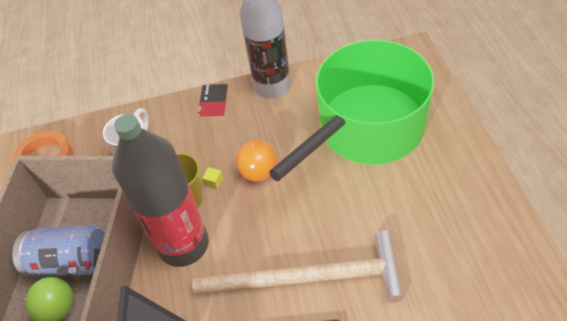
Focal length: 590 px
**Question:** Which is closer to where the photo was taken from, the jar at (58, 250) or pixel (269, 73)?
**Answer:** The jar at (58, 250).

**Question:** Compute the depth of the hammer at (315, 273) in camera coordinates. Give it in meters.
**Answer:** 0.898 m.

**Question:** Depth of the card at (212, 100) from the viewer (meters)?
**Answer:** 1.169 m.

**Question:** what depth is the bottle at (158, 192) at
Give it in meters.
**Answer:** 0.788 m.

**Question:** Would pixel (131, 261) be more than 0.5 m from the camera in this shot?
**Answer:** Yep.

